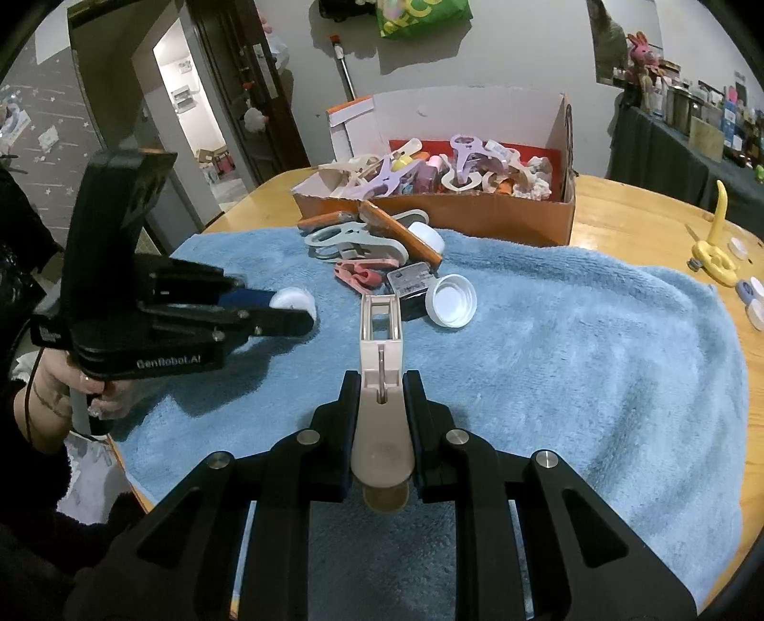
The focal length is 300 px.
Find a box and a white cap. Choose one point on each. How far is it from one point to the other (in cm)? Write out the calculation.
Box: pixel (531, 122), depth ≈ 28.1 cm
White cap: pixel (452, 298), depth ≈ 17.8 cm
Difference across the image ≈ 26.8 cm
Depth difference = 28.1 - 17.8 = 10.3 cm
Straight-line distance = √(difference across the image² + depth difference²) = √(26.8² + 10.3²) = 28.7 cm
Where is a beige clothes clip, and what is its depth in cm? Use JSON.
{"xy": [383, 451], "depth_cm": 7.9}
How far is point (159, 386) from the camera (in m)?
0.20
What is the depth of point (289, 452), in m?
0.07
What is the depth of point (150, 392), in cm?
19.5
